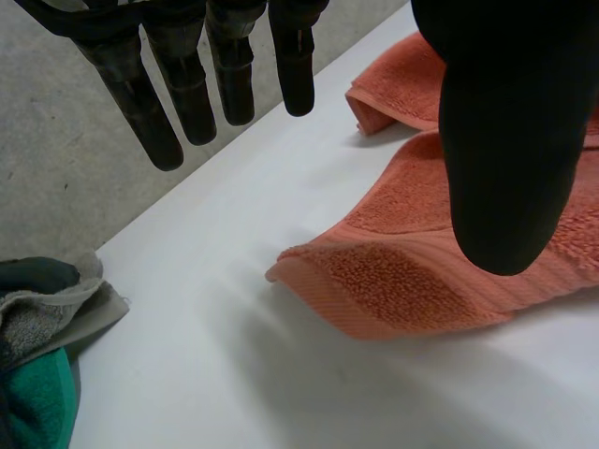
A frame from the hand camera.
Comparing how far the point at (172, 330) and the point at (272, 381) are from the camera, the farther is the point at (172, 330).
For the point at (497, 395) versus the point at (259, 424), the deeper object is the point at (259, 424).
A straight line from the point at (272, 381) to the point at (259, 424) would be 2.2 centimetres long.
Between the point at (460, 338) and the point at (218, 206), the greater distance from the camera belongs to the point at (218, 206).
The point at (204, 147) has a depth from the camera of 63.6 centimetres.
